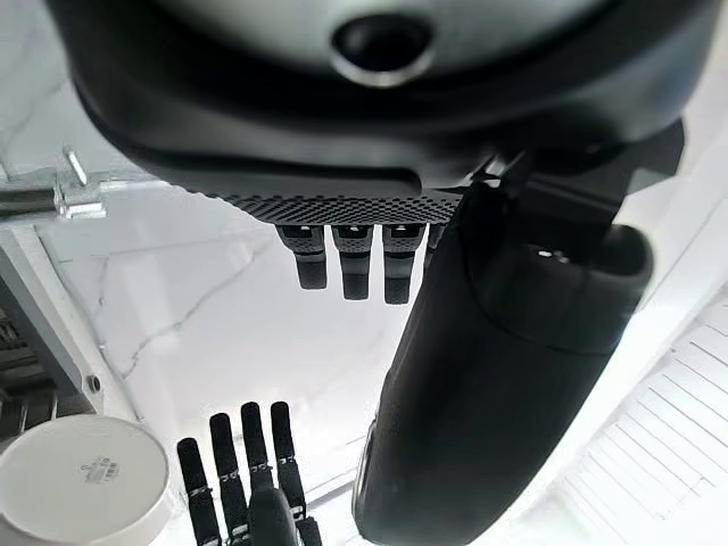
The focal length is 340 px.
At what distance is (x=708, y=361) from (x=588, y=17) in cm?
183.8

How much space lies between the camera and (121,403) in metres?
0.596

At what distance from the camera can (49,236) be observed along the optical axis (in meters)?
0.431

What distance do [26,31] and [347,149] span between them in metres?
0.492

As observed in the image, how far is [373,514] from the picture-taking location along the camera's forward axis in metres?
0.082

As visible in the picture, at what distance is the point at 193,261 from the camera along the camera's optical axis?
556 mm

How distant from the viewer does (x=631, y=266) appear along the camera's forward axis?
0.170ft

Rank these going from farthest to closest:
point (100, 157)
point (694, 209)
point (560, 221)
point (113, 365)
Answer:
point (694, 209), point (113, 365), point (100, 157), point (560, 221)

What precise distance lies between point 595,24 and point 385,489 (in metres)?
0.086

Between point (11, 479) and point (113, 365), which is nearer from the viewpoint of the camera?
point (11, 479)

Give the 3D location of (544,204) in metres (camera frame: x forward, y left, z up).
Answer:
(0.052, -0.025, 0.013)

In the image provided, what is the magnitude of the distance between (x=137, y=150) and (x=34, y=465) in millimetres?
412

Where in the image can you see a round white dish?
[81, 480]

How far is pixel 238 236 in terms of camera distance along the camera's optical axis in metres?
0.573

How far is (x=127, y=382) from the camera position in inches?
24.19

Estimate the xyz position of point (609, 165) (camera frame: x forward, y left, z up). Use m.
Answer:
(0.050, -0.034, 0.018)

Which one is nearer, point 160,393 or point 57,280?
point 57,280

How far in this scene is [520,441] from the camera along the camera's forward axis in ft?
0.210
